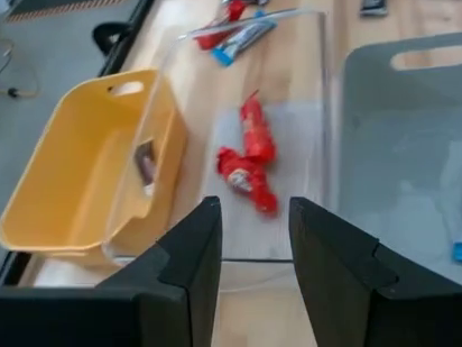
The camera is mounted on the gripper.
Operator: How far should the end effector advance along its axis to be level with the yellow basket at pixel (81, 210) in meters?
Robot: 0.265 m.
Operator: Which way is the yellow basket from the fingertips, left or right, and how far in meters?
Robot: Left by 0.172 m.
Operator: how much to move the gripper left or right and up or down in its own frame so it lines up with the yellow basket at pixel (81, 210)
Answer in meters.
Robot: Left by 0.172 m and down by 0.151 m.
